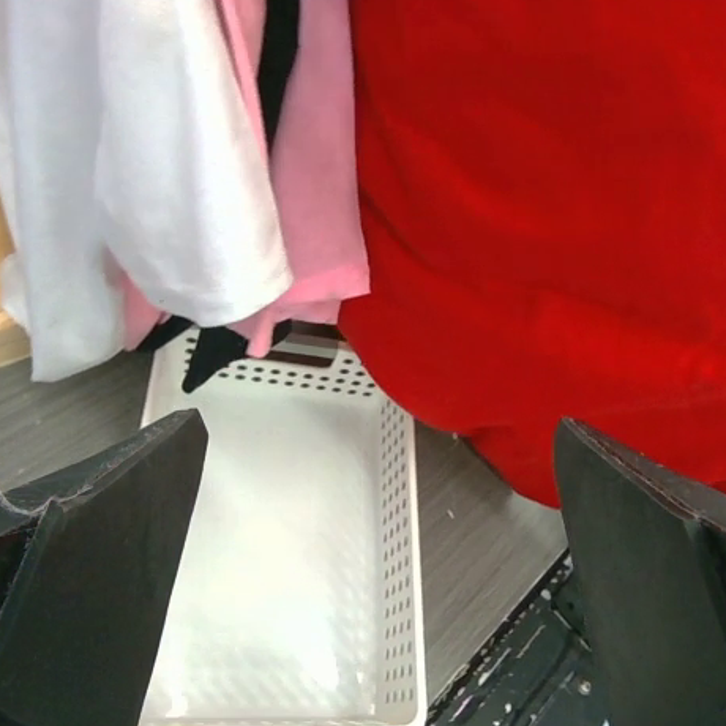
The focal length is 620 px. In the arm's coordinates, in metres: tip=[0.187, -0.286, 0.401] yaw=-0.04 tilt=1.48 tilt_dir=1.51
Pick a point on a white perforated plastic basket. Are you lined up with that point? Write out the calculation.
White perforated plastic basket: pixel (294, 632)
Where the gripper would land if it went straight down: (234, 659)
Gap right in the picture ≈ 0.042 m
Gap up in the picture ≈ 0.022 m
Picture right, in the arm's axes = (cos(yaw), sin(yaw)) = (cos(-0.04), sin(-0.04)) = (0.999, -0.040)
Picture up, in the arm's axes = (-sin(yaw), cos(yaw)) = (0.040, 0.999)
Move = gap right × picture right + gap up × picture up = 0.042 × (0.999, -0.040) + 0.022 × (0.040, 0.999) = (0.043, 0.020) m
Goal = tip + move = (0.187, -0.286) + (0.043, 0.020) = (0.230, -0.266) m
Distance to move = √(0.043² + 0.020²) = 0.047 m
Lined up (within 0.02 m)? 0.047 ≥ 0.02, so no
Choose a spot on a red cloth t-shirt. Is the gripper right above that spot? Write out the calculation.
Red cloth t-shirt: pixel (662, 141)
Where the gripper would land if it went straight down: (234, 659)
Gap right in the picture ≈ 0.088 m
Gap up in the picture ≈ 0.107 m
Picture right, in the arm's axes = (cos(yaw), sin(yaw)) = (cos(-0.04), sin(-0.04)) = (0.999, -0.040)
Picture up, in the arm's axes = (-sin(yaw), cos(yaw)) = (0.040, 0.999)
Move = gap right × picture right + gap up × picture up = 0.088 × (0.999, -0.040) + 0.107 × (0.040, 0.999) = (0.092, 0.103) m
Goal = tip + move = (0.187, -0.286) + (0.092, 0.103) = (0.279, -0.183) m
Distance to move = √(0.092² + 0.103²) = 0.138 m
Lined up (within 0.02 m)? 0.138 ≥ 0.02, so no
